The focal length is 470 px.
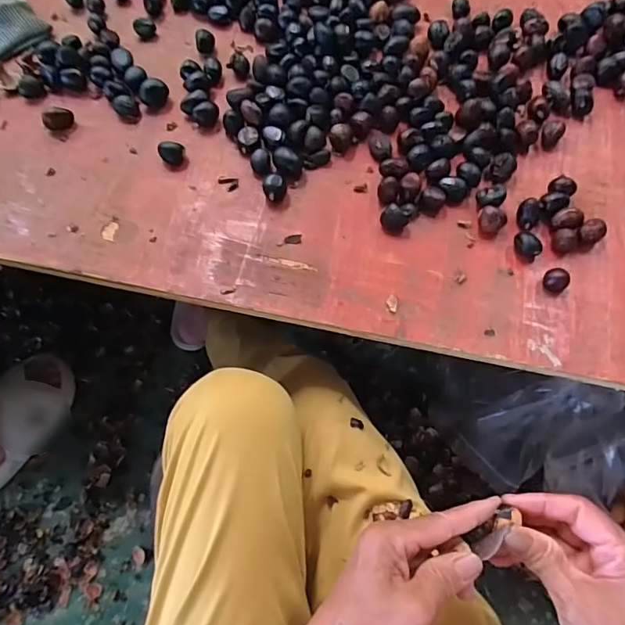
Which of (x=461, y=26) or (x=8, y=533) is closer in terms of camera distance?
(x=461, y=26)

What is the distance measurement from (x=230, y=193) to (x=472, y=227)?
223 mm

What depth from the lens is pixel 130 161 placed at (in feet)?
1.564

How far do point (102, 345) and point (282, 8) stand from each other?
0.580m

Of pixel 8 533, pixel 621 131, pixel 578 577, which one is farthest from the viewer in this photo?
pixel 8 533

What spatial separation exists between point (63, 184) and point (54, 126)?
70 mm

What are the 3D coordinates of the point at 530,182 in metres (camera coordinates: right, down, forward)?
(0.198, -0.116, 0.456)

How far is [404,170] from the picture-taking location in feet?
1.474

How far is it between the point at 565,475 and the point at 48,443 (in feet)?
2.489

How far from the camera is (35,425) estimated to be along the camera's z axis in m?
0.739

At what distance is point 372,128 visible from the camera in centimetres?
48.1

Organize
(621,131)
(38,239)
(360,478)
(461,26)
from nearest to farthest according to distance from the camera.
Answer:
(360,478), (38,239), (621,131), (461,26)

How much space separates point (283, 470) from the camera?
1.143 ft

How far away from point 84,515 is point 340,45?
718 mm

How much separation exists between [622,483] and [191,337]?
0.661 meters

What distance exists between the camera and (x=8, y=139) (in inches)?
19.50

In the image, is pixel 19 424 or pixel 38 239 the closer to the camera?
pixel 38 239

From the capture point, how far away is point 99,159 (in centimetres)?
47.7

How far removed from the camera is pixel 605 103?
50.6 centimetres

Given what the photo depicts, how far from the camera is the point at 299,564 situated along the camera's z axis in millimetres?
346

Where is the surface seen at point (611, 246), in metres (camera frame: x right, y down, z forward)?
(0.255, -0.054, 0.425)

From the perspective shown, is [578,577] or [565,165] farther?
[565,165]

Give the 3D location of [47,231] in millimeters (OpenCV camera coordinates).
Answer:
(-248, -74, 442)
